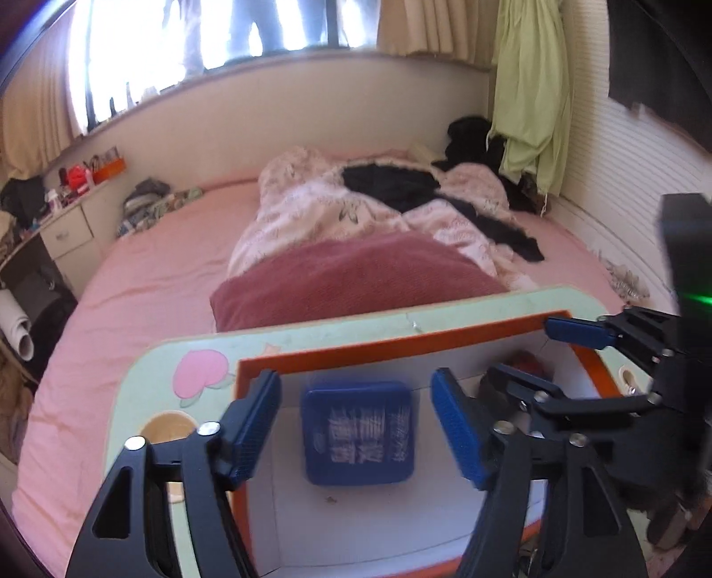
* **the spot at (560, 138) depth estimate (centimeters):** 59.4
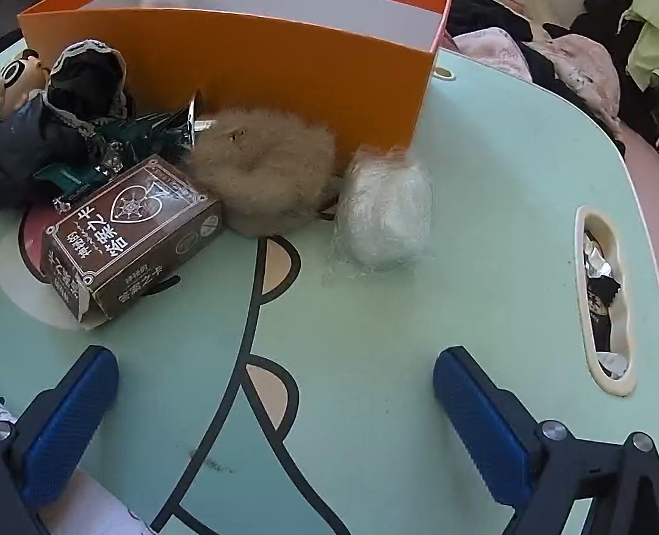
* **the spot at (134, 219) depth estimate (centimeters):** 11.3
